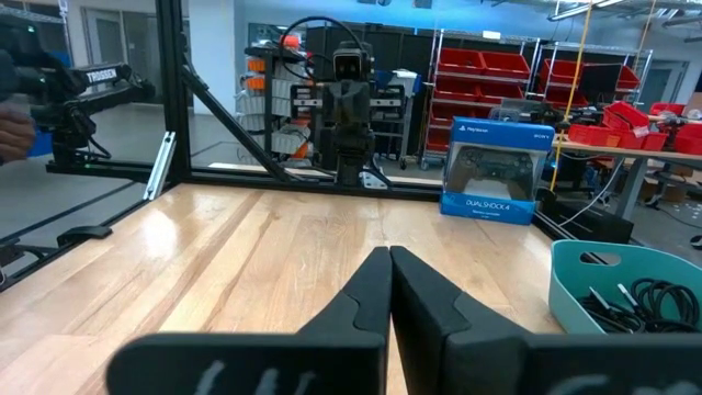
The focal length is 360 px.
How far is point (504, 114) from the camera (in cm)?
251.4
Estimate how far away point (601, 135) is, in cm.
226.8
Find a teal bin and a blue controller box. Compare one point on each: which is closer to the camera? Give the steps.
Teal bin: at (644, 262), depth ≈ 40.3 cm
Blue controller box: at (498, 149), depth ≈ 63.2 cm
Compare the depths: 40.3 < 63.2
Closer: teal bin
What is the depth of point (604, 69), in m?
3.30
